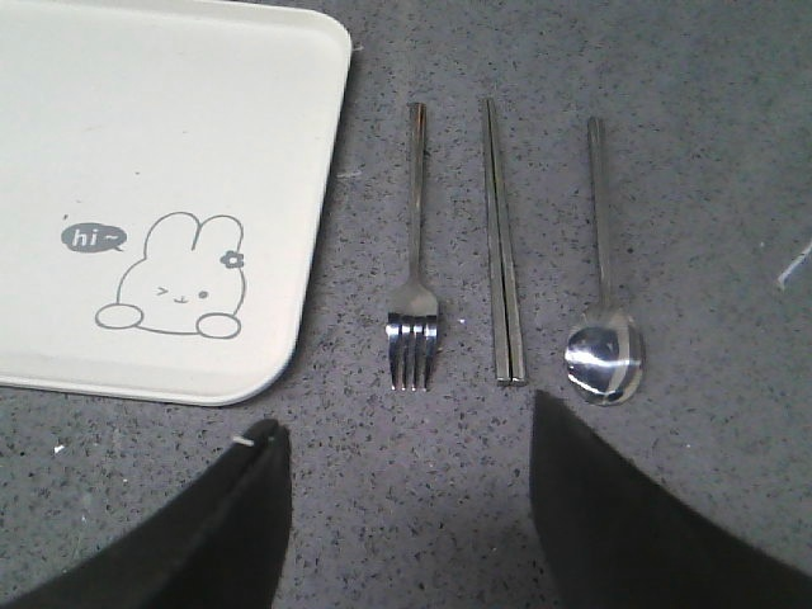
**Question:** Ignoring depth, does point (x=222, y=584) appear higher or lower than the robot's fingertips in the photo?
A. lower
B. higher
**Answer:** A

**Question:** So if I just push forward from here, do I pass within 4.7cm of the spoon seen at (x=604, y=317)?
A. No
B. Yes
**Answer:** A

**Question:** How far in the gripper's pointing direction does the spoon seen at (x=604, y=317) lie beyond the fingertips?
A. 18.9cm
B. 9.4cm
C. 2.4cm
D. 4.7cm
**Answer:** A

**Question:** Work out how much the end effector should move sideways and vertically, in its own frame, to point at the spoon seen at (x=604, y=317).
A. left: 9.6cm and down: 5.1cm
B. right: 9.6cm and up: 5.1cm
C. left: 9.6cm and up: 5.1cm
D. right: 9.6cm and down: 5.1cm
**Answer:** D

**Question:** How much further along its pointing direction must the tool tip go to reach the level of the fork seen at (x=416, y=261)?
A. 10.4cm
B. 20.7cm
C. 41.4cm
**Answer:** B

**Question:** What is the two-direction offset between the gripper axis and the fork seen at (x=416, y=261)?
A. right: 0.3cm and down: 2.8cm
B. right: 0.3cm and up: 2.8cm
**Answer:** A

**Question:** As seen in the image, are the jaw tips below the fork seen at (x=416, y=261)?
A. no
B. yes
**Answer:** B

